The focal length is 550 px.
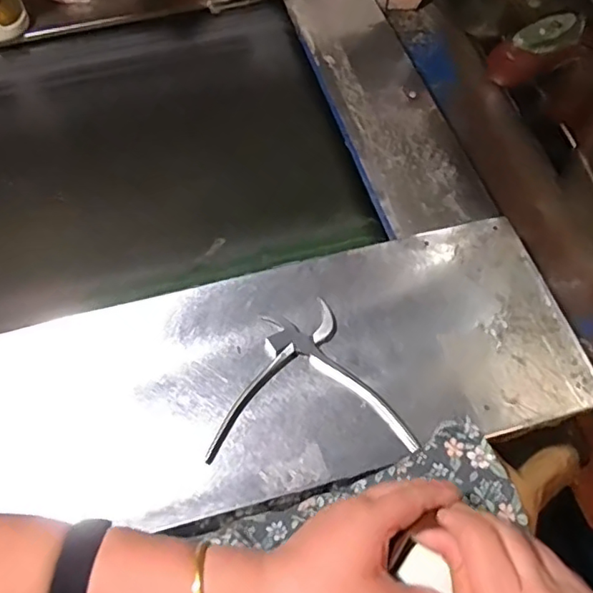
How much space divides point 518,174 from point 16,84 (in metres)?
0.723

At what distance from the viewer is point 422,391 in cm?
55.0

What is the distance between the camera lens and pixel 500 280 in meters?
0.599

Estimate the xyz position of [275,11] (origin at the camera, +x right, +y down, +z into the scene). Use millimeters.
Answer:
(-32, -442, 820)

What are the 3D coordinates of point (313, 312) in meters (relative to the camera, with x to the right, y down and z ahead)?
(0.017, 0.015, 0.574)

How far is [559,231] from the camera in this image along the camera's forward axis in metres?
0.723

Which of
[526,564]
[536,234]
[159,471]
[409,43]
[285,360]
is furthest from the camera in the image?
[409,43]

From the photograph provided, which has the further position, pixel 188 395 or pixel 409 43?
pixel 409 43

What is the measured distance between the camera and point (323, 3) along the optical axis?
0.834 meters

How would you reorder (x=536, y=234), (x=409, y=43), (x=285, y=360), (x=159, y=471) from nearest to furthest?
1. (x=159, y=471)
2. (x=285, y=360)
3. (x=536, y=234)
4. (x=409, y=43)

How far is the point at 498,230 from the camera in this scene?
0.625m

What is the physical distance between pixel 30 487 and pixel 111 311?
17.7cm

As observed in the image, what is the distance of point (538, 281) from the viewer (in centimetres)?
60.0

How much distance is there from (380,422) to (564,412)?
0.574ft

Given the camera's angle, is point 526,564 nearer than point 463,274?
Yes

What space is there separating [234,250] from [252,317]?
102mm

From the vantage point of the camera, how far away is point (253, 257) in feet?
2.069

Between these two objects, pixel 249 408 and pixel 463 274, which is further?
pixel 463 274

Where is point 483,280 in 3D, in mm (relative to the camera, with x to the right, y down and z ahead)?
(199, -19, 597)

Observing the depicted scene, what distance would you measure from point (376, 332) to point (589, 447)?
0.558 m

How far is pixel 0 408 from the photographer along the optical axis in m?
0.526

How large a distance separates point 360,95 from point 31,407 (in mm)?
545

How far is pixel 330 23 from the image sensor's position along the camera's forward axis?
33.42 inches
